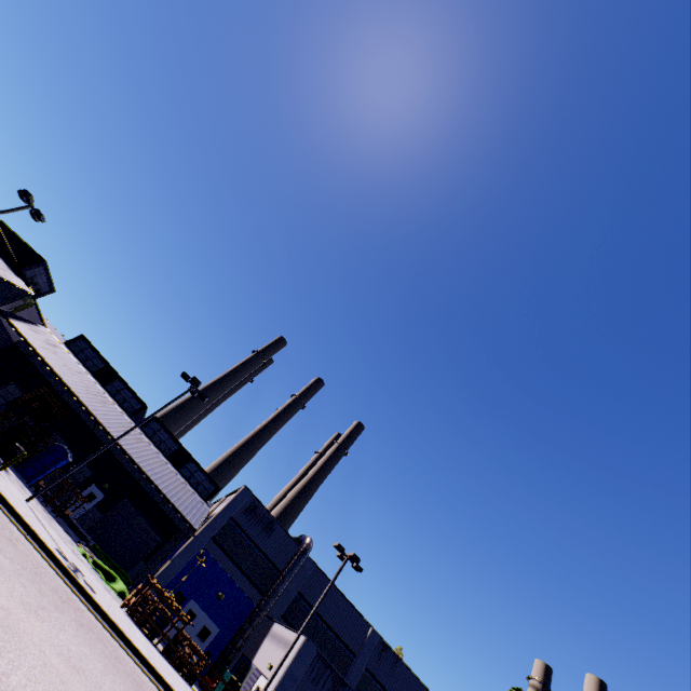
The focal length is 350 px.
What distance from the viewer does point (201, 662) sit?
737 inches

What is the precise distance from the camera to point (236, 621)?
992 inches

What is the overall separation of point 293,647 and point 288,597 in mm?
8302

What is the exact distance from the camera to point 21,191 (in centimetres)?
2347

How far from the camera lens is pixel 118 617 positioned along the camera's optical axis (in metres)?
14.9

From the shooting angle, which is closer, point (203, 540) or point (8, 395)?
point (203, 540)

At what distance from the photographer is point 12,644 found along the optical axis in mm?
6363

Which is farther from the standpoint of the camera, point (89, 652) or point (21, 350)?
point (21, 350)

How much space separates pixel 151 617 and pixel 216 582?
7163 mm

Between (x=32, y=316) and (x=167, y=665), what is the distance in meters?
30.9

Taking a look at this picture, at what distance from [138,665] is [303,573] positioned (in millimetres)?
17386

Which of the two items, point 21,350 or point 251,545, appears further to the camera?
point 21,350

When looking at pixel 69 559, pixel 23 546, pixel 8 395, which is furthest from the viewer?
pixel 8 395

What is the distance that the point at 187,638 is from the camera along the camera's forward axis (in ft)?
58.9

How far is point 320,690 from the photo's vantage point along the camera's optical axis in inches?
757

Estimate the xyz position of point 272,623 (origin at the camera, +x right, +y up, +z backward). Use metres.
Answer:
(-5.20, -19.85, -24.67)

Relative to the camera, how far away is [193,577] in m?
25.2

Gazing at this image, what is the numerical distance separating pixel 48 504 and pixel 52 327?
80.7ft

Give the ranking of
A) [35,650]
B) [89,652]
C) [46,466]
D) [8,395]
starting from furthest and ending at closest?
[8,395], [46,466], [89,652], [35,650]

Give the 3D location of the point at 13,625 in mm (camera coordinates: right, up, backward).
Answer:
(-6674, -5632, -6945)

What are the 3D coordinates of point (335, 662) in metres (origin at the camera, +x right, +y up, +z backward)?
(-0.80, -24.76, -27.00)

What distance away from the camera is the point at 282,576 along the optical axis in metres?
26.8

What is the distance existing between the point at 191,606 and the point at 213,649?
315 centimetres
